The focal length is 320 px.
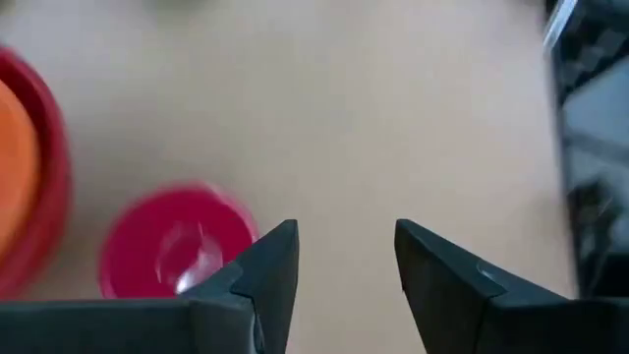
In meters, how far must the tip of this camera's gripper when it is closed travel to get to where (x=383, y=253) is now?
0.243

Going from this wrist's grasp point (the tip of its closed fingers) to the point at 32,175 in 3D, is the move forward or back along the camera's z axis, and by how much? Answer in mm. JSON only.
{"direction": "forward", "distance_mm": 91}

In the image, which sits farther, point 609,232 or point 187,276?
point 609,232

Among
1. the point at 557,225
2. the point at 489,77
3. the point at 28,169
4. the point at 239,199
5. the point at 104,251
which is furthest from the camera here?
the point at 489,77

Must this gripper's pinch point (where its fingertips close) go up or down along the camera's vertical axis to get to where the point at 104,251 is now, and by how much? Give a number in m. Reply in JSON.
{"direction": "down", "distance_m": 0.034}

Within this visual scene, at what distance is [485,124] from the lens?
44.4cm

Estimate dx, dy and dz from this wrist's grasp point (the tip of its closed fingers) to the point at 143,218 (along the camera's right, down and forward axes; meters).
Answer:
(-0.153, 0.013, 0.151)

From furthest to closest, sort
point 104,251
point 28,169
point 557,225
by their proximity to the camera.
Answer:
point 557,225
point 104,251
point 28,169

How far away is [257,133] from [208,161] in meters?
0.063

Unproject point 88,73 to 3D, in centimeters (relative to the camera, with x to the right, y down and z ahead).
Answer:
(-25.2, -11.8, 34.8)

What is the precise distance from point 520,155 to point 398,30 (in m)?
0.254

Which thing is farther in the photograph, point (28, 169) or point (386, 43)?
point (386, 43)

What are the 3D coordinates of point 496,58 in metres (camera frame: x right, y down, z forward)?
(0.290, -0.196, 0.509)

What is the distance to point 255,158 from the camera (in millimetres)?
350

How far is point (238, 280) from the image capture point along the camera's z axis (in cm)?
6.6

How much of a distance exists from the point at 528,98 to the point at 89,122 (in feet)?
1.924

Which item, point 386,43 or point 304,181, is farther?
point 386,43

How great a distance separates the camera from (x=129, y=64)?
0.363m

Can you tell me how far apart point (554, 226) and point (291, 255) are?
43.9 centimetres

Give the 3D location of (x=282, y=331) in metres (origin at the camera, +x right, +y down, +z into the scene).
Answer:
(-0.009, 0.040, 0.084)

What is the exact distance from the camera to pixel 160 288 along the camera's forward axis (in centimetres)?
26.4

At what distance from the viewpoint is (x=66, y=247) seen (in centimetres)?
27.8

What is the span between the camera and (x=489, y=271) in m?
0.069

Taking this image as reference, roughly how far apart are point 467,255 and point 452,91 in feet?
1.427

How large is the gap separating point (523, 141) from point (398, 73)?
20.2 cm

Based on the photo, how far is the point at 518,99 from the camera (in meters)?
0.480

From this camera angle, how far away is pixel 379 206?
1.177 feet
